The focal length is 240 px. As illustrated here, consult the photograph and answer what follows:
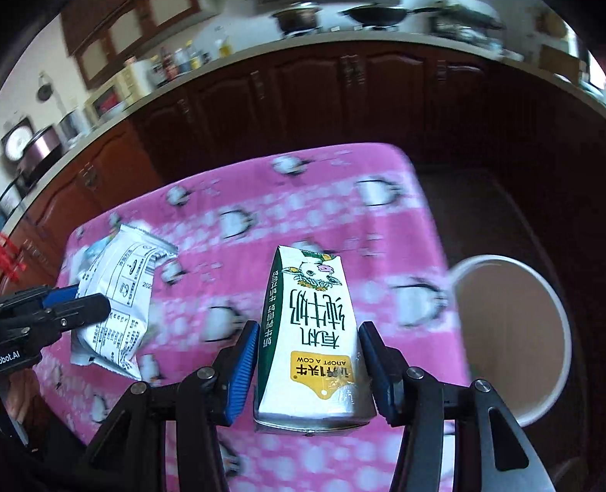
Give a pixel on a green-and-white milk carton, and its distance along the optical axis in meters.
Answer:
(310, 329), 0.096 meters

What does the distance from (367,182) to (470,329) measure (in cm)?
38.3

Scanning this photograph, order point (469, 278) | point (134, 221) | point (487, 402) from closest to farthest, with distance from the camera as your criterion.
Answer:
point (487, 402)
point (469, 278)
point (134, 221)

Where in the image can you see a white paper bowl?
(549, 302)

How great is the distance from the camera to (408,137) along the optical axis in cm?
105.7

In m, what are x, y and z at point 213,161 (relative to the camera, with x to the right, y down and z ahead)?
(-0.504, -0.487, 1.227)

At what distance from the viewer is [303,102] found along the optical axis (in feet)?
3.205

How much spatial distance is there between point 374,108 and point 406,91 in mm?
185

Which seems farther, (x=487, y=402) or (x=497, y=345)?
(x=497, y=345)

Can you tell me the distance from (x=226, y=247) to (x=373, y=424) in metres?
0.263

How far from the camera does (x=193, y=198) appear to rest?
0.353 meters

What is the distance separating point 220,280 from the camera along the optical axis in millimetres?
269

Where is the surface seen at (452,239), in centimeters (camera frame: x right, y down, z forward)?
(65.1, -4.1, 89.3)

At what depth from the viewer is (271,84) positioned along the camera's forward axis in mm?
909

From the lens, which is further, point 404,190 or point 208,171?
point 208,171

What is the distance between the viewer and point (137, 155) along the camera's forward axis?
3.490ft

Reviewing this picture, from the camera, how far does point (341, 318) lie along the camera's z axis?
0.345ft

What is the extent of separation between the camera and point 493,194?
3.288 ft

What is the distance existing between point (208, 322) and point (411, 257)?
225mm
